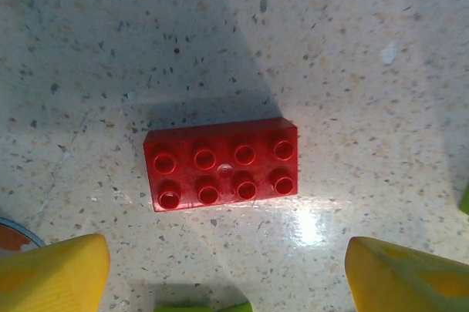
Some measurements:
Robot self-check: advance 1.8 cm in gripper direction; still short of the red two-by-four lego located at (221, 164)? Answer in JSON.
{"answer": true}

